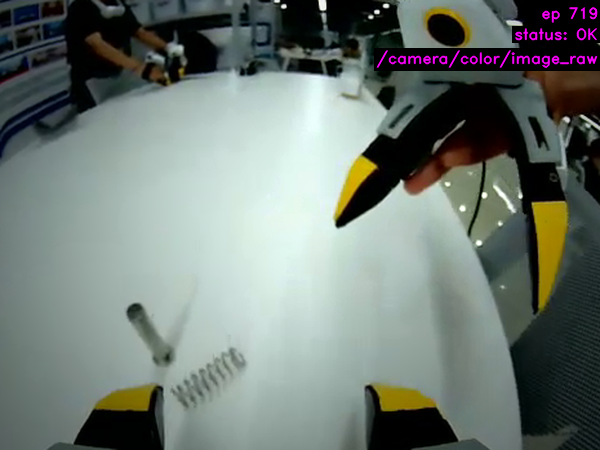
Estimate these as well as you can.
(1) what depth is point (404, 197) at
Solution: Around 35.4 centimeters.
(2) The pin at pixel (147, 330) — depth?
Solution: Around 12.7 centimeters.
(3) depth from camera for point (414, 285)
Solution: Around 23.2 centimeters.
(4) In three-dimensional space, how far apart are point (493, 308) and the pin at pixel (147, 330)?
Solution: Around 29.9 centimeters.
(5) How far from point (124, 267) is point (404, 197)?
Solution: Around 34.3 centimeters.
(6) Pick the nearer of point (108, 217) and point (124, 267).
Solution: Point (124, 267).
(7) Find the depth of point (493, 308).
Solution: Around 21.7 centimeters.
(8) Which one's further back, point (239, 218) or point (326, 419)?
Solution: Point (239, 218).
